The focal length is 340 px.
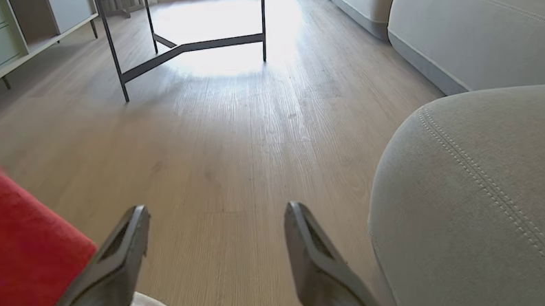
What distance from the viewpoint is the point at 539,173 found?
328 mm

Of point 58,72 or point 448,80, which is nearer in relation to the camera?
point 448,80

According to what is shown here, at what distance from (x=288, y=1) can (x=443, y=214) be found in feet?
8.534

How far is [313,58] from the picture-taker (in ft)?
5.262

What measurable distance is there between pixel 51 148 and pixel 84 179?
289 millimetres

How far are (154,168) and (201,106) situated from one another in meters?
0.398

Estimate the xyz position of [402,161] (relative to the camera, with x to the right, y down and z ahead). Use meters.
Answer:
(0.164, 0.012, 0.472)

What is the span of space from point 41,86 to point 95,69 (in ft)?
0.948

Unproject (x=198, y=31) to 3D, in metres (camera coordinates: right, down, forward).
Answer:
(-0.471, -0.779, 2.150)

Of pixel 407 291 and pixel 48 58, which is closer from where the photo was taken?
pixel 407 291

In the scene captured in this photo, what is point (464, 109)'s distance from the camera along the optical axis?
1.443ft

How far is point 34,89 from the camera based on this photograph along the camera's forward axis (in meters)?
1.579

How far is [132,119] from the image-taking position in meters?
1.234

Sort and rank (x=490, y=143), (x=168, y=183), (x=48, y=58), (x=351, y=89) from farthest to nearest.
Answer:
(x=48, y=58)
(x=351, y=89)
(x=168, y=183)
(x=490, y=143)

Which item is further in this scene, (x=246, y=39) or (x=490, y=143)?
(x=246, y=39)

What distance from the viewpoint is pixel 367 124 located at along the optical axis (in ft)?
3.605

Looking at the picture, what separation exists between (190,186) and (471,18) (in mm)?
860

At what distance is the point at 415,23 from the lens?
50.64 inches

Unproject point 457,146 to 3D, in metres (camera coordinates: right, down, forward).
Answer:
(0.194, -0.006, 0.397)

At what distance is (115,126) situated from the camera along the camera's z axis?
1194 millimetres

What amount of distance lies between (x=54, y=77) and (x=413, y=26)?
1.724m

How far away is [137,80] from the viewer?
1.559 metres

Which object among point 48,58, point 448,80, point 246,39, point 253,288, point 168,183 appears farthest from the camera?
point 48,58
